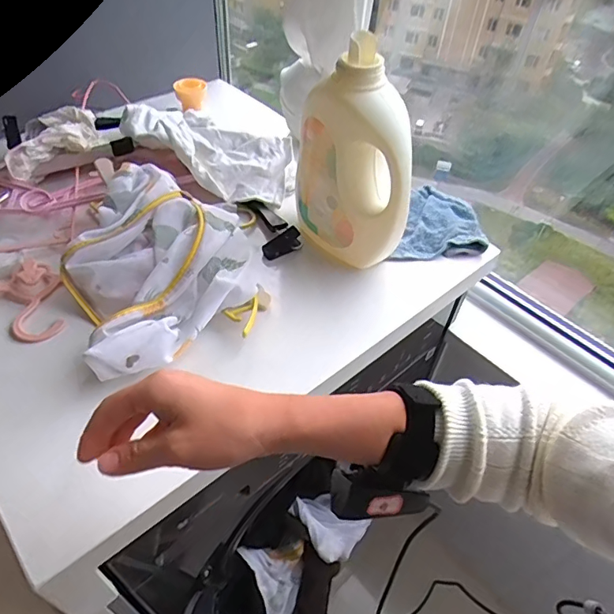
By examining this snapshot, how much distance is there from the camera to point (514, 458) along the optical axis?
1.056 feet

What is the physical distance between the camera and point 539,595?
0.965 m

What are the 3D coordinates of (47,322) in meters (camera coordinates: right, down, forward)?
(-0.301, 0.018, 0.562)

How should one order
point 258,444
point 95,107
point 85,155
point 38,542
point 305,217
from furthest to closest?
1. point 95,107
2. point 85,155
3. point 305,217
4. point 38,542
5. point 258,444

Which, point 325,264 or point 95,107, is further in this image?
point 95,107

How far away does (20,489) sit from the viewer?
1.430 feet

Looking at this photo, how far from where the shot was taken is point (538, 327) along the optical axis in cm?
80.4

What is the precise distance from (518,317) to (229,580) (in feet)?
2.209

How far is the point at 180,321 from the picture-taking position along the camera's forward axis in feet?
1.790

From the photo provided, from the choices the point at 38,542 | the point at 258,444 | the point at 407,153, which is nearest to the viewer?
the point at 258,444

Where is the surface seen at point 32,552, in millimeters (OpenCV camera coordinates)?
(-229, 204, 404)

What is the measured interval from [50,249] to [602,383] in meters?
0.840

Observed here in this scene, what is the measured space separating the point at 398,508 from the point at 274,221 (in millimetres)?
456

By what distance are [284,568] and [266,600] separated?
0.062m

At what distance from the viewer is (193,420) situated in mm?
296

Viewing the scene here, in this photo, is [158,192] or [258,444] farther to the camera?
[158,192]

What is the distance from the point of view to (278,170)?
2.482ft

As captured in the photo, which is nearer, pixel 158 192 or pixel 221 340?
pixel 221 340

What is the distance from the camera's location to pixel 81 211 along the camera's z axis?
2.293ft

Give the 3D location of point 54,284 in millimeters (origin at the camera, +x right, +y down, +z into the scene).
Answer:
(-306, -27, 588)

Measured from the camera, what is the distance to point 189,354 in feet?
1.756

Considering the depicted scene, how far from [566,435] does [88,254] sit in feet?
1.672

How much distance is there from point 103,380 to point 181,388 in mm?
232
